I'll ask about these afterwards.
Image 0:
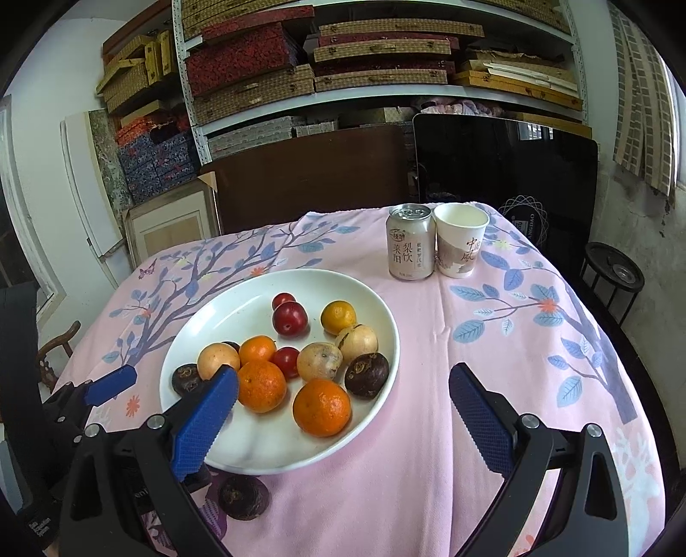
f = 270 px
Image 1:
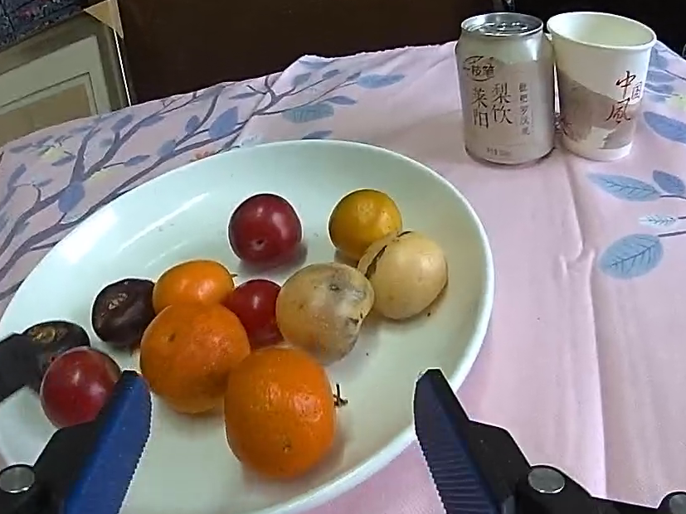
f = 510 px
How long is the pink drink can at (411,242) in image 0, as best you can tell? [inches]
4.1
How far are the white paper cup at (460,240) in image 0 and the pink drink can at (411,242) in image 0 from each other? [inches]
2.4
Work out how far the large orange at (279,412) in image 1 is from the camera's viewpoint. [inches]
6.2
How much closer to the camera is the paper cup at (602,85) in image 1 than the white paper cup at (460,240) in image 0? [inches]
1.8
